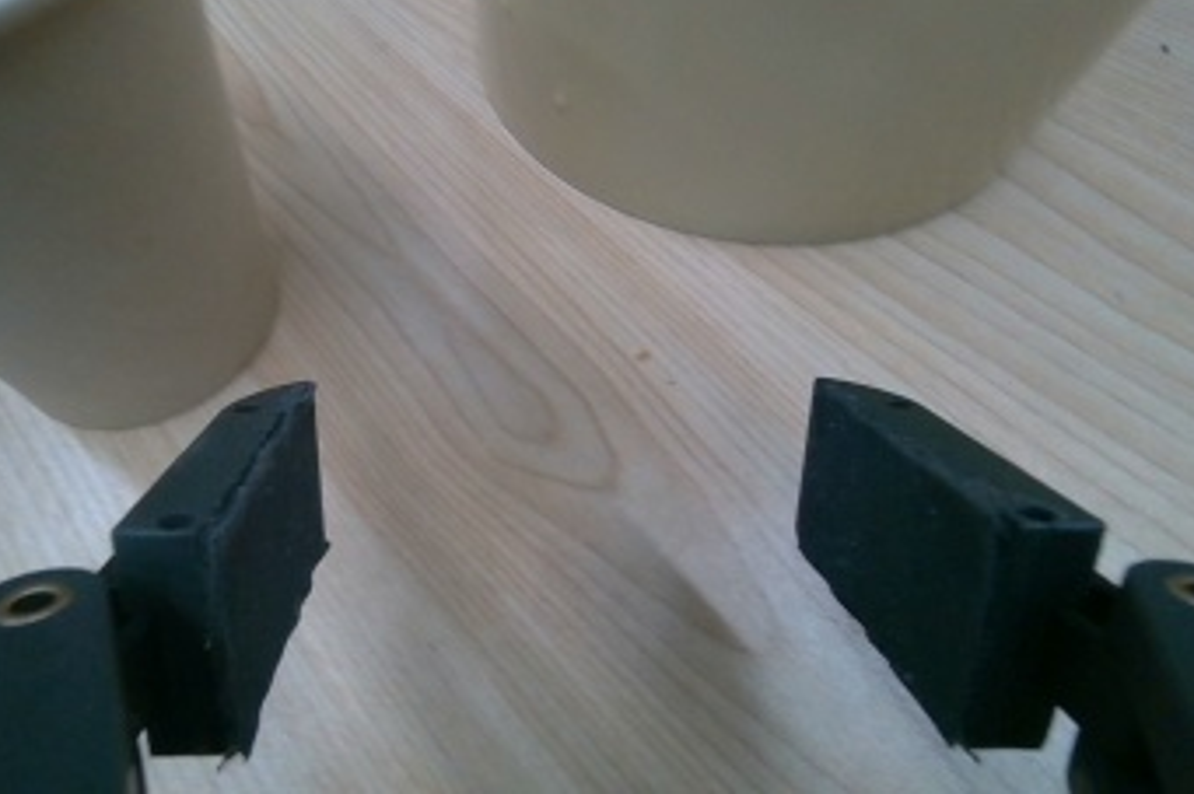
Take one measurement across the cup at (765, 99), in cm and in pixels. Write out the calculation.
Real size ≈ 11.2 cm
Endpoints: (491, 99), (1055, 99)
Apparent size = 1055 - 491 = 564 px
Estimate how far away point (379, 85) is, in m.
0.19
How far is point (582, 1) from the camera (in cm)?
12.9
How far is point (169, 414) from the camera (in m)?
0.14
